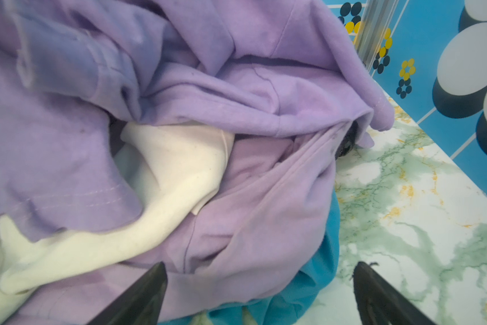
Q: Horizontal alignment with the teal cloth located at (x=276, y=312) requires moving which way, left or right?
A: right
Q: At what distance from the camera does the teal cloth located at (x=276, y=312) appear (meters)? A rough figure will do. Digits only.
A: 0.13
Q: tell me up or down in the wrist image to point at the teal cloth located at (x=276, y=312)
A: down
